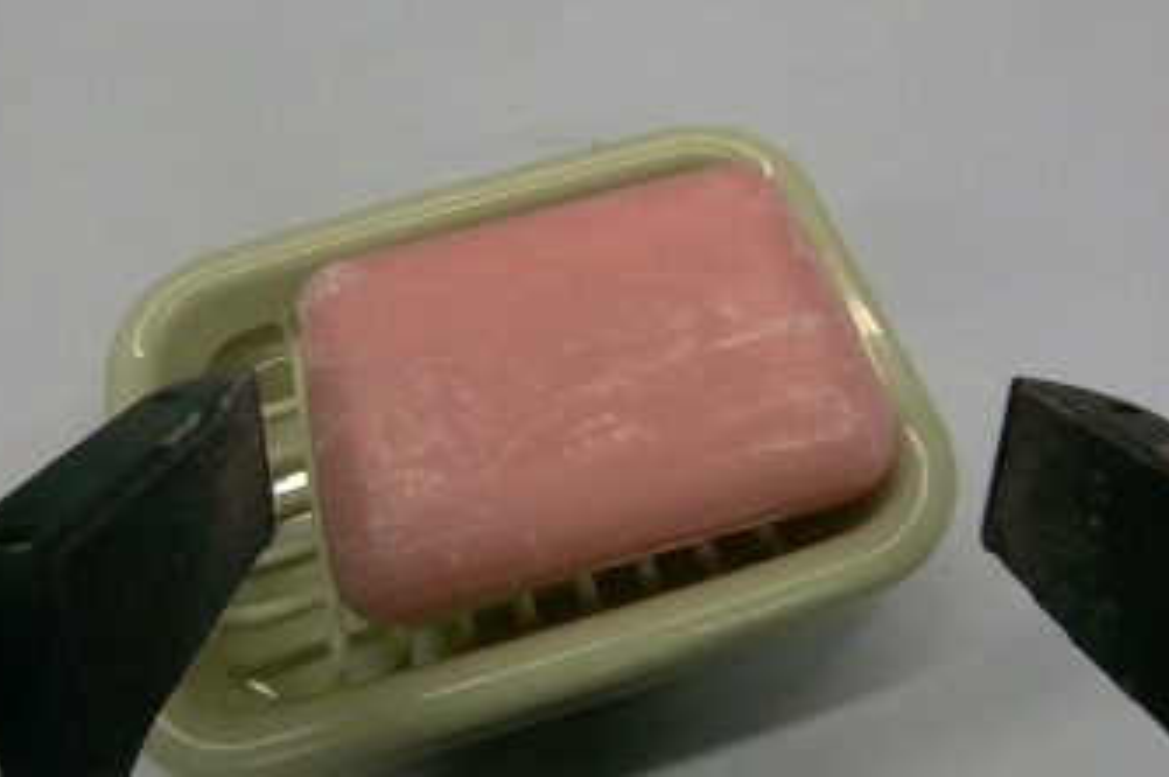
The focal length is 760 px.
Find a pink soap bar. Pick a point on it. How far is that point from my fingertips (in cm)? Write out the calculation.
Where the fingertips would meet: at (614, 407), depth ≈ 11.4 cm
Pink soap bar: at (596, 397), depth ≈ 10.2 cm
Forward = object depth - fingertip depth = 10.2 - 11.4 = -1.2 cm
Right of the fingertips ≈ -0.3 cm
Down from the fingertips ≈ -0.2 cm
Distance = sqrt(forward^2 + right^2 + down^2) = sqrt((-1.2)^2 + (-0.3)^2 + (-0.2)^2) = 1.3 cm
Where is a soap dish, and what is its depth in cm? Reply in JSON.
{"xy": [246, 719], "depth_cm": 9.9}
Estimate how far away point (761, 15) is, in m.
0.20
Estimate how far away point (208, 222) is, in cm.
17.7
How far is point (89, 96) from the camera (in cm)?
19.8
